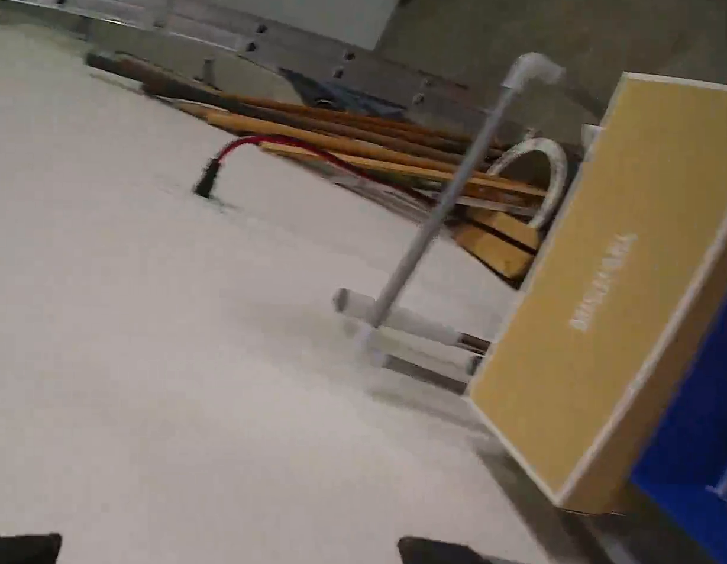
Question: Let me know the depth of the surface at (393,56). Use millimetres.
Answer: about 3977 mm

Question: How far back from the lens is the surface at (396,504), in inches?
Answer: about 15.9 in

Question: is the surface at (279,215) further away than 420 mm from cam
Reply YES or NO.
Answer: YES

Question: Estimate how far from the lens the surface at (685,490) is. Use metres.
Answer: about 0.373 m

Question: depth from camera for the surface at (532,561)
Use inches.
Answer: about 16.8 in

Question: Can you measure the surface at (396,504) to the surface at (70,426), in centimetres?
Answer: about 23.4 cm

